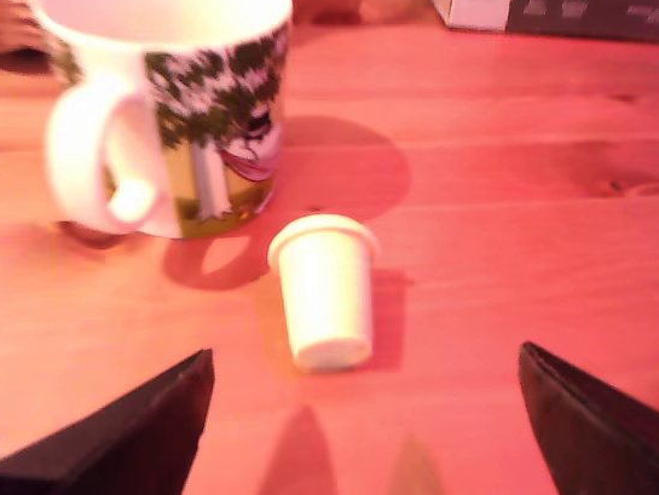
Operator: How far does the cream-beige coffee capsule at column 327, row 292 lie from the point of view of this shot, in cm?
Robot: 16.0 centimeters
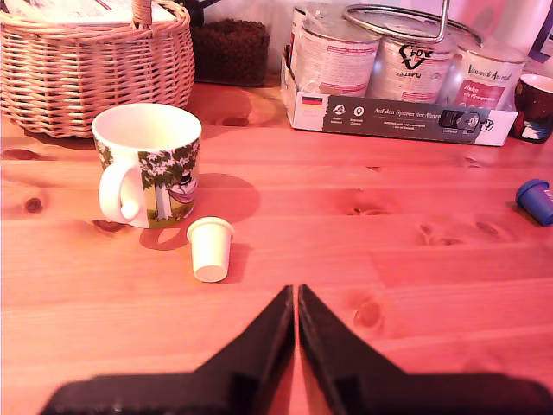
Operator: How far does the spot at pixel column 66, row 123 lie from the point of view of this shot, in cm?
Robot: 39.1 centimeters
